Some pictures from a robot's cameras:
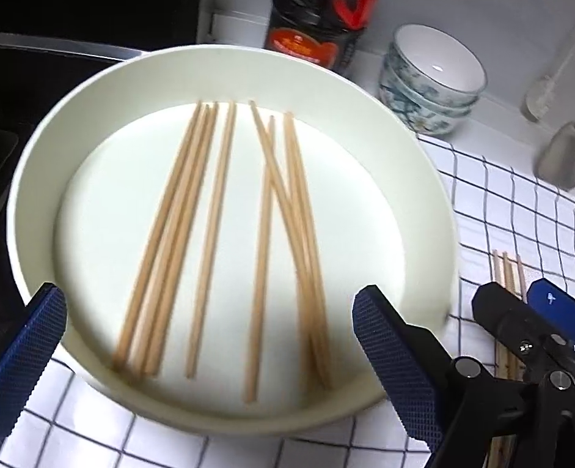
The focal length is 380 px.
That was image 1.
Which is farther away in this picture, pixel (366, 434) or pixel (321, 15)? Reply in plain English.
Pixel (321, 15), it's more distant.
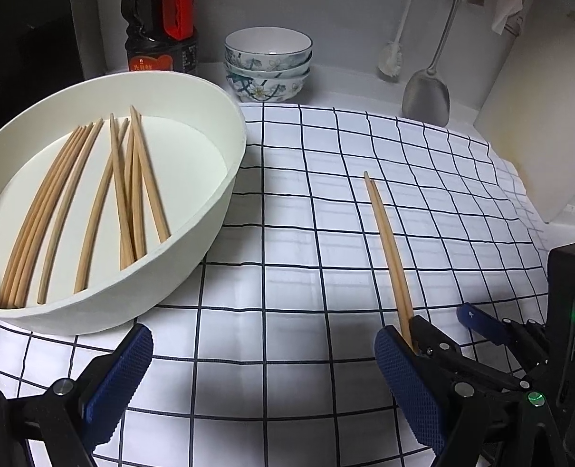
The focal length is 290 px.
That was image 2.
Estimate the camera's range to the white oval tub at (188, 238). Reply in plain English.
Estimated at 14.7 centimeters.
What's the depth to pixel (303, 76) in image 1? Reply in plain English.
It's roughly 30.3 centimeters from the lens.
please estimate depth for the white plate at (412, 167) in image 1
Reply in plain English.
28.3 centimeters.
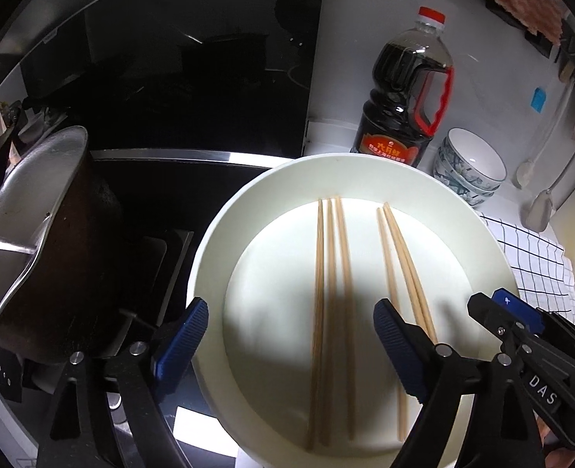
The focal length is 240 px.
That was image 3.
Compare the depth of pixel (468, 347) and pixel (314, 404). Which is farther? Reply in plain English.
The more distant is pixel (468, 347).
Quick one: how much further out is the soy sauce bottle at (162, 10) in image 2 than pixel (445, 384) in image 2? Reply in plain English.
Around 17.8 centimeters deeper.
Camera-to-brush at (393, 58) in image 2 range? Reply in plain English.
I'd estimate 39.7 centimeters.
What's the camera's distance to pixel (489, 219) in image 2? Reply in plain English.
Close to 31.4 centimeters.
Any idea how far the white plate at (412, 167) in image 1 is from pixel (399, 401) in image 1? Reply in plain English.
Roughly 22.7 centimeters.
